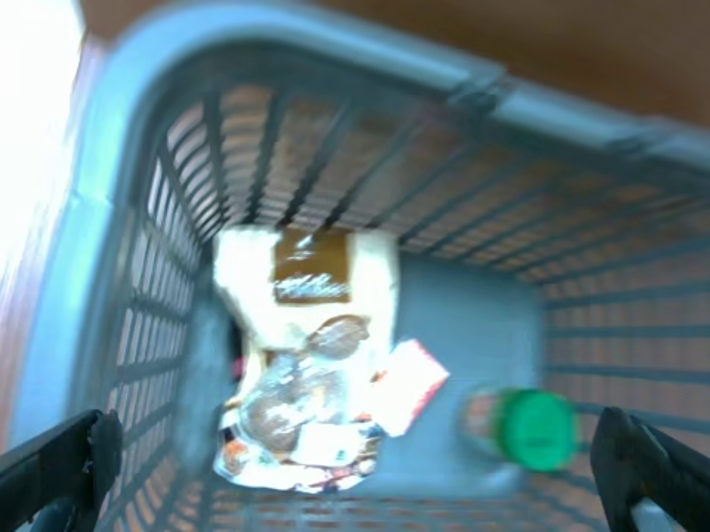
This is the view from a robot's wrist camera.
Report the depth value at point 167,379. (Unit: metres)
Answer:
about 0.333m
I need to know if point 37,110 is closer than 1m to the camera.
Answer:
yep
Please tell me the depth of point 561,447 as seen from the camera. (Unit: metres)
Answer:
about 0.410m
